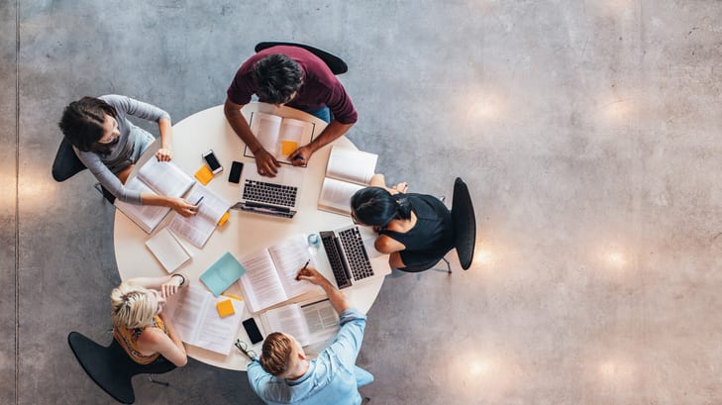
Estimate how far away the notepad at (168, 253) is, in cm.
240.4
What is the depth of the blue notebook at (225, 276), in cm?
239.1
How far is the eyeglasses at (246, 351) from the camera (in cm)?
235.9
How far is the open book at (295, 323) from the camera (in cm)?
239.6
